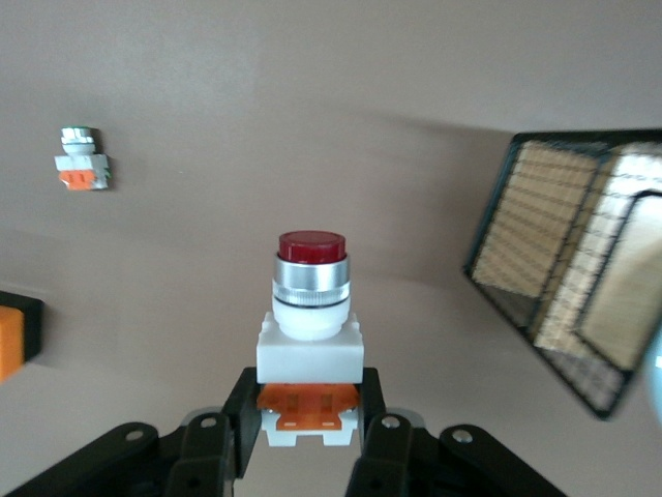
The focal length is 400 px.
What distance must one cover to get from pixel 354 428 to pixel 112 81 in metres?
0.422

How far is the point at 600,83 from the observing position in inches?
15.43

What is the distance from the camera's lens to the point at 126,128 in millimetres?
418

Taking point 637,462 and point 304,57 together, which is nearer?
point 304,57

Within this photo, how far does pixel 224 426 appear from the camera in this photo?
0.115 meters

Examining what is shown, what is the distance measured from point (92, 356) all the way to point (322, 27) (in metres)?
0.465

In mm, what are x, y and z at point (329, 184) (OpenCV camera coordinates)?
(-5, -72, 427)

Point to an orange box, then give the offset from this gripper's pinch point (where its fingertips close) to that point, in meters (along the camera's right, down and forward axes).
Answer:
[9, 338], offset (-0.345, 0.031, 0.271)

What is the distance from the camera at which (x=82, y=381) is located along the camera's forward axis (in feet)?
1.658

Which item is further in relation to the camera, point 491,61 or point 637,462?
point 637,462

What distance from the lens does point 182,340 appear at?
484 mm

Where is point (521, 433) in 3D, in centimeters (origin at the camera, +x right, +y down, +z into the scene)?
(23.9, 22.9, 50.6)

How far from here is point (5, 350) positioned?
1.422 feet

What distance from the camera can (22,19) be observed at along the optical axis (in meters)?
0.392

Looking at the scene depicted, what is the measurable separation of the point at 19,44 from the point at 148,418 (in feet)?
1.464

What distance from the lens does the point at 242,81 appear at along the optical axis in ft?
1.317

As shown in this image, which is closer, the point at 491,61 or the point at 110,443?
the point at 110,443

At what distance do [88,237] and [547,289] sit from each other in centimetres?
46.7
